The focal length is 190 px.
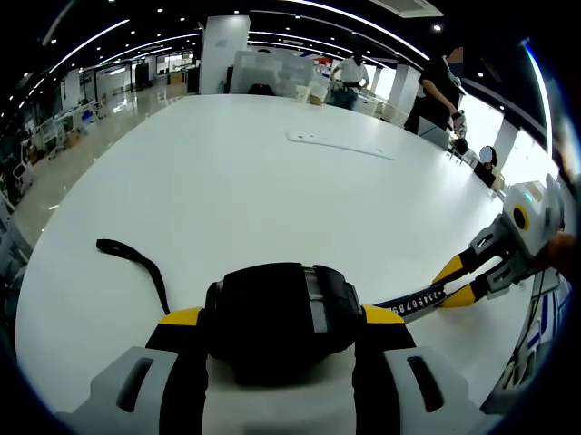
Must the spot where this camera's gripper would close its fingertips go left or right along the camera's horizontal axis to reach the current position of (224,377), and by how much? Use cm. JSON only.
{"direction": "left", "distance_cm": 4.8}

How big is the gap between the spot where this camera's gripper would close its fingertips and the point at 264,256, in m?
0.076

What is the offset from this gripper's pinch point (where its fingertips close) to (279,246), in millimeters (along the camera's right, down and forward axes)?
(-11, -32, 80)

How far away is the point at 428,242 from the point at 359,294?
169 millimetres

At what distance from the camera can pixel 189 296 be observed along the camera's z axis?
0.459 ft

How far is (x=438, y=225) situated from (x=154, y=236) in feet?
1.447

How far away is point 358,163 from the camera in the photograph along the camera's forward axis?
1.227 feet

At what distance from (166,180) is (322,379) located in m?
0.305

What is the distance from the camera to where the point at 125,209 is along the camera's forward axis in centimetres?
18.9

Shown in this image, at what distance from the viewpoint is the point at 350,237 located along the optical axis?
0.219 metres

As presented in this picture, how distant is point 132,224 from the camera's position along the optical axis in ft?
0.581

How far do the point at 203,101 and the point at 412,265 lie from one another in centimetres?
84.3

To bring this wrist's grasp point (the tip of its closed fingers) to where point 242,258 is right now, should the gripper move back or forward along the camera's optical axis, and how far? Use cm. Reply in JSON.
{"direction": "forward", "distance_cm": 6.2}

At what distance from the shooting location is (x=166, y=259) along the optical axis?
159mm

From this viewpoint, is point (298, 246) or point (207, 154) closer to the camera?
point (298, 246)

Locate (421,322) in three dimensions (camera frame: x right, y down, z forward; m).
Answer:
(0.147, 0.111, 0.147)

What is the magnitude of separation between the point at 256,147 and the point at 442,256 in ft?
1.244

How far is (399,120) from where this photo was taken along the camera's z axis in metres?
4.221

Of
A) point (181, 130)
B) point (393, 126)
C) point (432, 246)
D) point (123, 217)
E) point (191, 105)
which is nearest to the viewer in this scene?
point (123, 217)

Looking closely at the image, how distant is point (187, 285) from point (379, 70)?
6.914 metres

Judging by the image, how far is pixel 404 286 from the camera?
0.179m

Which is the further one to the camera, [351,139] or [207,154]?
[351,139]

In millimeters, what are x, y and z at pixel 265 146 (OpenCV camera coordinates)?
(-40, -144, 353)

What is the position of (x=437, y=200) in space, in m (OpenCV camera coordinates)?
(0.357, -0.046, 0.349)

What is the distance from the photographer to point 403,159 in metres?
0.482

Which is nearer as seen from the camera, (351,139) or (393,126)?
(351,139)

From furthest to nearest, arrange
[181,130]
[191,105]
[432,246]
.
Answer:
1. [191,105]
2. [181,130]
3. [432,246]
